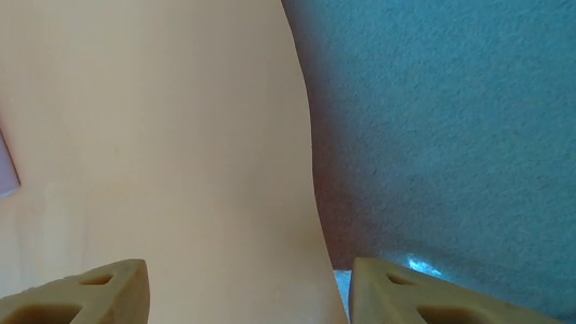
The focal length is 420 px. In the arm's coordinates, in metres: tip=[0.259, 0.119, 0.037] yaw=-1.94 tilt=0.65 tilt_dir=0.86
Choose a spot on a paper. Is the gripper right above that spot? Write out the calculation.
Paper: pixel (117, 4)
Going straight down, the gripper lands at: (309, 229)
Error right in the picture ≈ -0.072 m
Error up in the picture ≈ 0.060 m
Picture right, in the arm's axes = (cos(yaw), sin(yaw)) = (cos(-1.94), sin(-1.94)) = (-0.361, -0.933)
Picture up, in the arm's axes = (-sin(yaw), cos(yaw)) = (0.933, -0.361)
Move = error right * picture right + error up * picture up = -0.072 * (-0.361, -0.933) + 0.060 * (0.933, -0.361) = (0.082, 0.046) m
New position = tip + move = (0.259, 0.119) + (0.082, 0.046) = (0.341, 0.165) m
Length of the move = sqrt(0.082^2 + 0.046^2) = 0.094 m
Lined up (within 0.02 m)? 0.094 >= 0.02, so no
